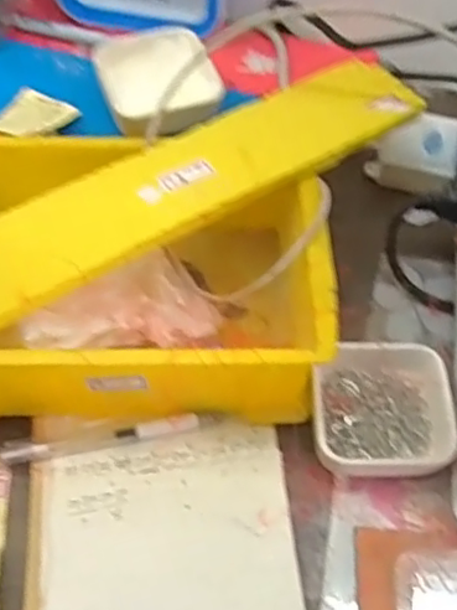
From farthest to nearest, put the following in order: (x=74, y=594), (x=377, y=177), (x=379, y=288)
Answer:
(x=377, y=177)
(x=379, y=288)
(x=74, y=594)

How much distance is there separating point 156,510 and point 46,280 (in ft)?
0.464

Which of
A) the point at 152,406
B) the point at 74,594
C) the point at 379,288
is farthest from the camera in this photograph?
the point at 379,288

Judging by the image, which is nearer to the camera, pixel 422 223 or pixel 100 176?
pixel 100 176

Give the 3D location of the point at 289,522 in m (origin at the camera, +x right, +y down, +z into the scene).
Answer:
(0.035, 0.125, 0.387)

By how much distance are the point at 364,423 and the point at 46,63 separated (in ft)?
1.237

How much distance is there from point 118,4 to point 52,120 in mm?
142

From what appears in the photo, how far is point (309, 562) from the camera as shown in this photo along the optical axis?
0.380 meters

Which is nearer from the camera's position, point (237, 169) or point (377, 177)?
point (237, 169)

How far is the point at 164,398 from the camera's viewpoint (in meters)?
0.404

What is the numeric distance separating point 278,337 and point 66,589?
0.208 metres

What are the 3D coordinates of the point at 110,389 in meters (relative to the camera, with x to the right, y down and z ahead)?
(-0.068, 0.050, 0.398)

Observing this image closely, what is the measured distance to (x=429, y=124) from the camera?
0.552 meters

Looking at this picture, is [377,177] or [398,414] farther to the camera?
[377,177]

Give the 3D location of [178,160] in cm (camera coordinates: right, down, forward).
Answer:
(-3.0, -8.5, 44.5)

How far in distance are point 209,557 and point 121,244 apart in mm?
182

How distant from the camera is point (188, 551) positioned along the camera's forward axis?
0.372 meters

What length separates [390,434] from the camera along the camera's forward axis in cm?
41.8

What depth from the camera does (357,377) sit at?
446mm

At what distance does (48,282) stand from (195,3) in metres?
0.325

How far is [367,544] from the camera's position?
1.263ft

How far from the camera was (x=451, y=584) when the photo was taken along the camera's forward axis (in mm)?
370

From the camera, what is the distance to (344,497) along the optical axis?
15.92 inches
